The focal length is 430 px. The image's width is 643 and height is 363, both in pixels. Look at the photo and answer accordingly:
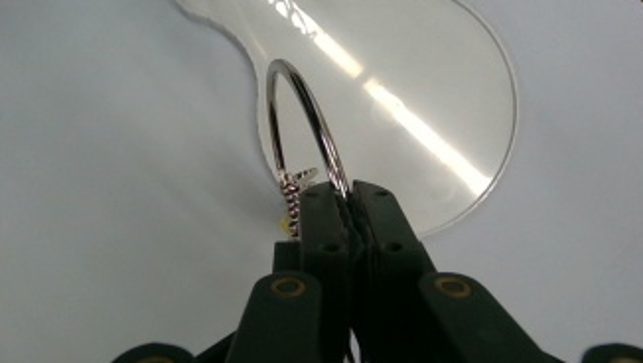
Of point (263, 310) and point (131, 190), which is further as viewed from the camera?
point (131, 190)

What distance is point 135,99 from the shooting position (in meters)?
0.289

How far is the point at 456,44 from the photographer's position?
282 mm

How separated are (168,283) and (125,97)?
0.431 feet

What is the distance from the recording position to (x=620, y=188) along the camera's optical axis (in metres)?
0.301

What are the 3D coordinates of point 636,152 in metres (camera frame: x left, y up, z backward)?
(-0.216, 0.019, -0.300)

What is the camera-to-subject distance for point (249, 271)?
0.974 ft

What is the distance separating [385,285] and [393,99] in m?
0.218

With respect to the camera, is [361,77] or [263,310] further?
[361,77]

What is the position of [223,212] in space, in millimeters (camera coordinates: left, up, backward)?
(68, -21, -294)

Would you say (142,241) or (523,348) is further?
(142,241)

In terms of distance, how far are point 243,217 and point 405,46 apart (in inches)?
6.16

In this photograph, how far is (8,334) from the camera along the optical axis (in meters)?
0.294

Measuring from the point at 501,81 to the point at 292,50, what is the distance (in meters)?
0.137

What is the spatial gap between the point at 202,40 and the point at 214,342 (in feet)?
0.687

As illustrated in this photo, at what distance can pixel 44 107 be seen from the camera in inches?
11.32

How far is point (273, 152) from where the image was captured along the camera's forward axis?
0.952ft

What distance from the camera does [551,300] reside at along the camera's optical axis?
0.304 metres

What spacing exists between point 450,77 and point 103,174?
0.242 meters

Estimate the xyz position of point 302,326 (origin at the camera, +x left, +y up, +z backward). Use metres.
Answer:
(0.003, -0.021, -0.061)

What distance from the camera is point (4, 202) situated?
0.951 ft
